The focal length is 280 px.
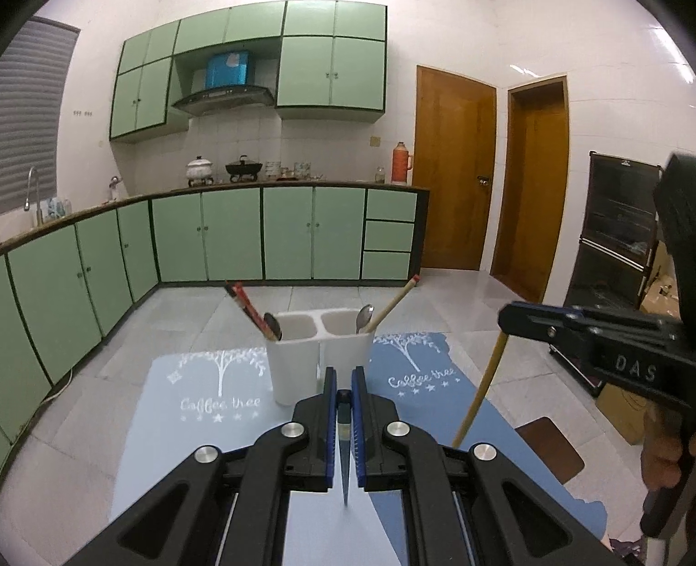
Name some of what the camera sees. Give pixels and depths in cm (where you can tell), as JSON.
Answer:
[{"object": "wooden chopstick", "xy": [395, 301], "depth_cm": 34.9}, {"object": "dark chopstick", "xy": [344, 453]}, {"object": "metal spoon", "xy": [365, 317], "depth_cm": 40.9}, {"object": "white two-compartment utensil holder", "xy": [318, 357], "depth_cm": 36.5}, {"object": "dark spoon", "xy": [273, 326]}]

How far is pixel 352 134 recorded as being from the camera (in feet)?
7.260

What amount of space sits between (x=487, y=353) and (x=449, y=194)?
1.676 m

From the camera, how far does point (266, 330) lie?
31.9cm

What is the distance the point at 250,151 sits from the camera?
2.166 metres

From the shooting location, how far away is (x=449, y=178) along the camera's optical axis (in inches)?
96.06

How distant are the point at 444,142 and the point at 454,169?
0.281 meters

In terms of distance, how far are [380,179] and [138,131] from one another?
2.054 metres

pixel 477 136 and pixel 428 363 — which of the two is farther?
pixel 477 136

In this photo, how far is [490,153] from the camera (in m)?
2.364

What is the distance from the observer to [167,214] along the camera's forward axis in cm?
178.0

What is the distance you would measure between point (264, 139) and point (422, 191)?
1406mm

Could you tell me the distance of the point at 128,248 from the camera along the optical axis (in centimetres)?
148.8

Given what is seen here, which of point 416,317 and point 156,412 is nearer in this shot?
point 156,412

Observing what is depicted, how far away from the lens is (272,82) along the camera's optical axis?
1951 millimetres

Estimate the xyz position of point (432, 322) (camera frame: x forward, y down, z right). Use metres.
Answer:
(1.702, 0.242, 0.535)

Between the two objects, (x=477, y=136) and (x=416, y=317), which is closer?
(x=416, y=317)

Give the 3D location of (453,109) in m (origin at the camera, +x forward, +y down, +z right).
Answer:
(2.174, -1.670, 1.007)
